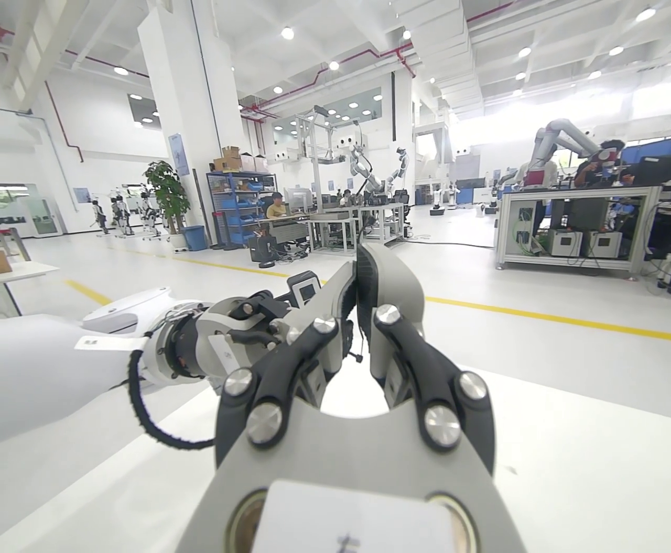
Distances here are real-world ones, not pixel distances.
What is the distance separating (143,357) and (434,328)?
1.816 metres

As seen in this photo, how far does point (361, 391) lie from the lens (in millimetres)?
439

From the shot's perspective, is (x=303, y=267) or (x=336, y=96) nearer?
(x=303, y=267)

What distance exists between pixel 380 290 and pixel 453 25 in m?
5.792

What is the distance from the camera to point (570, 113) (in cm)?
536.9

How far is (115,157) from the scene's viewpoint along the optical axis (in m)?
5.555

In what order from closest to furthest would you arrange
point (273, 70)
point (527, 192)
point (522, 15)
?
point (527, 192)
point (522, 15)
point (273, 70)

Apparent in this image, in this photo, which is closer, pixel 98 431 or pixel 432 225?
pixel 98 431

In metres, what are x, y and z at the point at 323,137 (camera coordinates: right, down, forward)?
(-0.570, -2.173, 4.167)

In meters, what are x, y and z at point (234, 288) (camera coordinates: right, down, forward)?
(-1.458, 0.358, 2.804)

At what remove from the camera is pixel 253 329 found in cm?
16.7

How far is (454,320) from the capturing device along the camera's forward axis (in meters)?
1.850

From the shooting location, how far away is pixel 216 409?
0.416 meters

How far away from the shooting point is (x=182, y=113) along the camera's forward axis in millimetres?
3880

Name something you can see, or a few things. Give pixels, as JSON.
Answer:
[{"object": "zip tie", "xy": [361, 335]}]

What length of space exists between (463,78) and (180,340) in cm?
708.3

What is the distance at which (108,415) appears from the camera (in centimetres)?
118.8

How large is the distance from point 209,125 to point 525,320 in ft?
17.869
